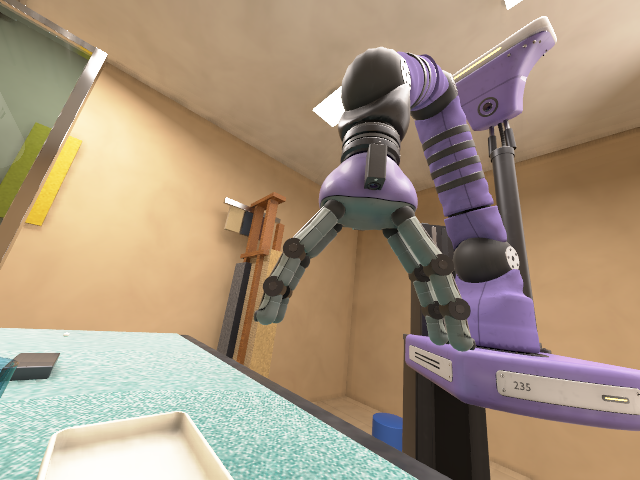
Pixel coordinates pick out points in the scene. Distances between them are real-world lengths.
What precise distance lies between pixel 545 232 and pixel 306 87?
2422 mm

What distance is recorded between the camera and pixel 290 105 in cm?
210.4

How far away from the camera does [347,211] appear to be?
0.689ft

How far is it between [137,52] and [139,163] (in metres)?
0.807

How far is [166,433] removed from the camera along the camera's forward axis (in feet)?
0.710

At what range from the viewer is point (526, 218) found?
7.427 ft

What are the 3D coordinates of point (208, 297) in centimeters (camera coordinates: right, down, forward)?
(-101.4, 52.3, 217.7)

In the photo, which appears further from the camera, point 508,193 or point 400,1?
point 400,1

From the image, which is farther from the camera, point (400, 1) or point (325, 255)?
point (325, 255)

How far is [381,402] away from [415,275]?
321.5 centimetres

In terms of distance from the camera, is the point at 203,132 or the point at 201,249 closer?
the point at 201,249

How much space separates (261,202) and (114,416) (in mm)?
2074

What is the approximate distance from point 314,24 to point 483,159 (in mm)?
2045

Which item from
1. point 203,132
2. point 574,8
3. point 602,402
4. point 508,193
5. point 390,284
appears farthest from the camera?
point 390,284

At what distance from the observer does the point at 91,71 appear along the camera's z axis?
126.4 cm

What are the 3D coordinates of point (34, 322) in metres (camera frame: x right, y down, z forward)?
(-1.765, 0.510, 1.480)

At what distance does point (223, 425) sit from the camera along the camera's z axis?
0.288 meters

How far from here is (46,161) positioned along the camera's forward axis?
1.109 meters

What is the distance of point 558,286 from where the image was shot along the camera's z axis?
6.493ft

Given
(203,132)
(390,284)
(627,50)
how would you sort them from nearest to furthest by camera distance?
(627,50) < (203,132) < (390,284)

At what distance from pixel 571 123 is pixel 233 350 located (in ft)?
10.843

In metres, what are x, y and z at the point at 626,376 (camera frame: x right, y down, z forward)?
(0.443, 0.197, 0.346)

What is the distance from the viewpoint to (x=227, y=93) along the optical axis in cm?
206.1
